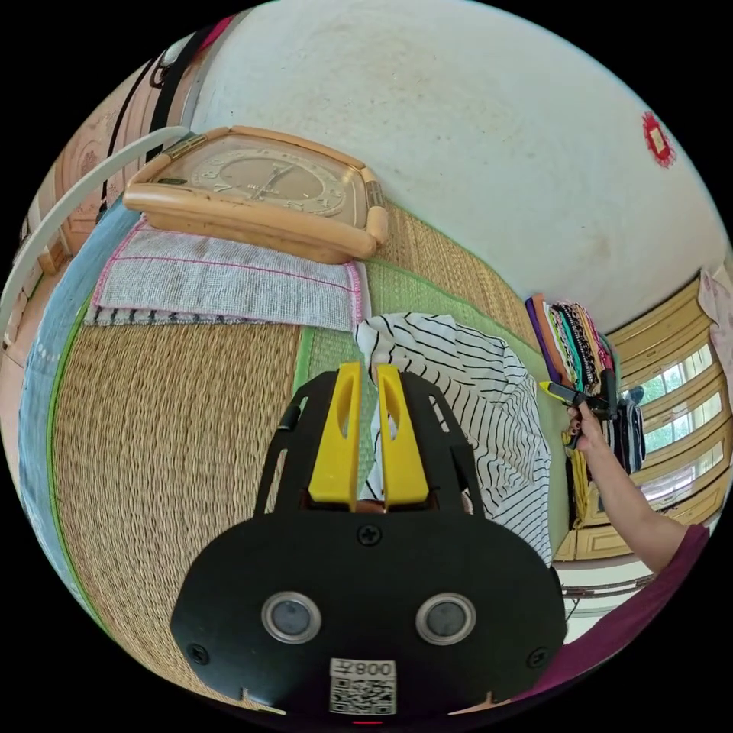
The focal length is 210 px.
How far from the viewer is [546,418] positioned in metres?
0.617

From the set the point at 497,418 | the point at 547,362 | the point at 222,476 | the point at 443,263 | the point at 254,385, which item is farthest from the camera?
the point at 547,362

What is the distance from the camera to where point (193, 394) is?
174mm

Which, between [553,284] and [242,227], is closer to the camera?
[242,227]

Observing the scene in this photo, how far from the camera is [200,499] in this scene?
0.144 meters

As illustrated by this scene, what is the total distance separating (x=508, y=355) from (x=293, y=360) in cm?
55.1

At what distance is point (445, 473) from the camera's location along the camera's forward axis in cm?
6.7

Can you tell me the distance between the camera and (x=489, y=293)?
0.646m

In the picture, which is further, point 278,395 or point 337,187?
point 337,187

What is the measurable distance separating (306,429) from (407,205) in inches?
28.57

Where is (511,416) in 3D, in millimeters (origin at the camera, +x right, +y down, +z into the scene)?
(342, 103, 446)

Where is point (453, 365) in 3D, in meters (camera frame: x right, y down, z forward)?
(0.159, -0.015, 0.388)

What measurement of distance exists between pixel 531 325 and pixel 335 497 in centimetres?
118.4

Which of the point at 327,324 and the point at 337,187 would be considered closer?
the point at 327,324

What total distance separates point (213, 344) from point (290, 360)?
91 mm

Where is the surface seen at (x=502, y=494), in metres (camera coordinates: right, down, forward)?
(0.263, 0.240, 0.340)

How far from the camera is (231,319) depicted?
8.38 inches

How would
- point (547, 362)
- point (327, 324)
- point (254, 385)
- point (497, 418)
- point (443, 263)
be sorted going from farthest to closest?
point (547, 362) > point (443, 263) > point (497, 418) > point (327, 324) > point (254, 385)

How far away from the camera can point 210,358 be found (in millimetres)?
193

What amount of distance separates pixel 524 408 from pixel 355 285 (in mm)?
532

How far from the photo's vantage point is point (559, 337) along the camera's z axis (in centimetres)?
77.4

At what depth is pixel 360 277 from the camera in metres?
0.327

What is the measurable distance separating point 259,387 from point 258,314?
0.081 metres
